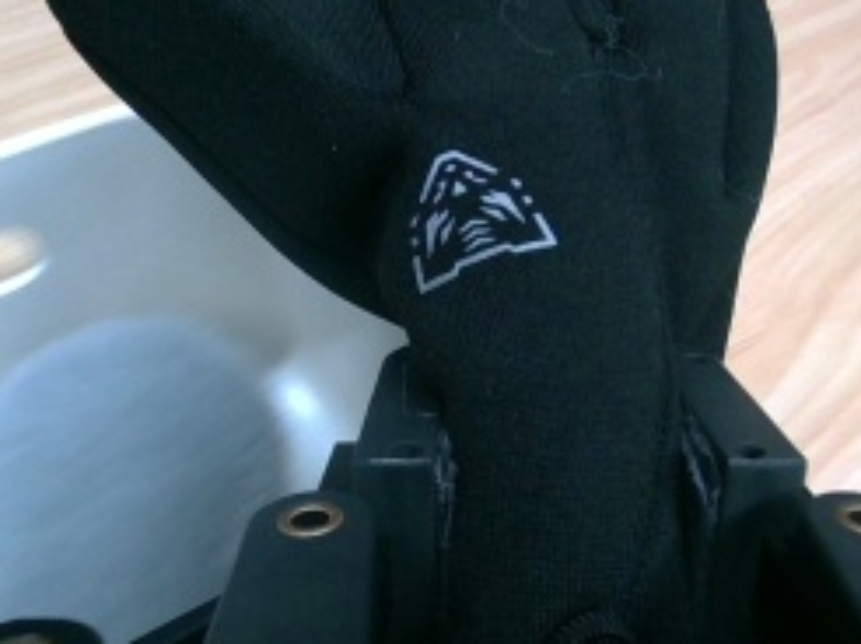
width of the small white triangular logo, in inches? Digits only. -> 0.6
Estimate the distance from the camera to the small white triangular logo. Use inches. Digits only. -> 3.7
What's the camera's distance to the glove, in inches? Digits only. -> 3.5
